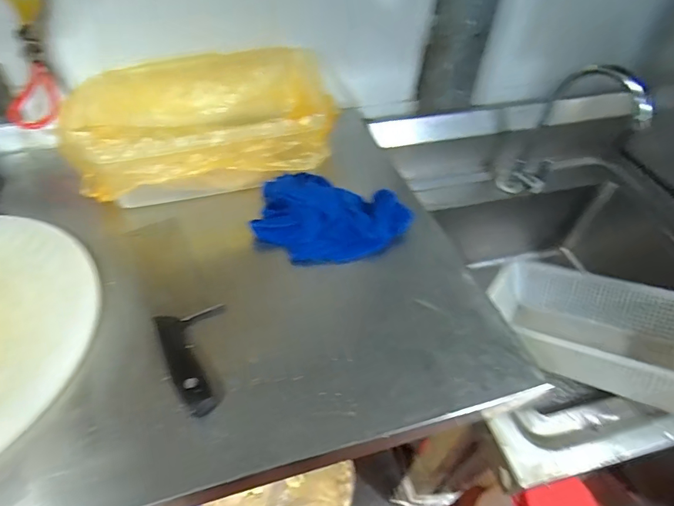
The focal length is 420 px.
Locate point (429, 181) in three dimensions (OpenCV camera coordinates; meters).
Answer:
(0.219, -0.172, 1.035)

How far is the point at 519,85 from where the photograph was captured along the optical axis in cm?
93.6

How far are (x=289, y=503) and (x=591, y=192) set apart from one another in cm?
87.7

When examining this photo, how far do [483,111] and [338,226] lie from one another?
512 mm

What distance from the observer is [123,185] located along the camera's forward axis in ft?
1.777

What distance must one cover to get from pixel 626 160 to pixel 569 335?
1.327ft

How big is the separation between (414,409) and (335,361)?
3.69 inches

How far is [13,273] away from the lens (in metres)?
0.480

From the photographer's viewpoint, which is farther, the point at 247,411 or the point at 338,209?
the point at 338,209

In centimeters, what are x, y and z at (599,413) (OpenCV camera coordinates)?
(35.2, 21.6, 59.6)

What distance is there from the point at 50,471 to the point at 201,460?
0.134m

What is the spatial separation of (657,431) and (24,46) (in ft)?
3.311

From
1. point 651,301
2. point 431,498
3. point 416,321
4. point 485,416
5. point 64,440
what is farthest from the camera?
point 431,498

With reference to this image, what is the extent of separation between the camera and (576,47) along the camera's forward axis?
37.05 inches

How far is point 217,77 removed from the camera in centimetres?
67.4

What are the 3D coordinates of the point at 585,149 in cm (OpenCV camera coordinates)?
(55.1, -23.2, 98.4)

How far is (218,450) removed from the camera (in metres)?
0.395

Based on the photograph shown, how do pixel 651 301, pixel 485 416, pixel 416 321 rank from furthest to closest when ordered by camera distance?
1. pixel 651 301
2. pixel 485 416
3. pixel 416 321

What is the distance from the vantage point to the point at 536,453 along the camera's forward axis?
54.3cm

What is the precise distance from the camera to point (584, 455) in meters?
0.553

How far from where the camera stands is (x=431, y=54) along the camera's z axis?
2.641 feet

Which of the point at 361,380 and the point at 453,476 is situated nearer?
the point at 361,380
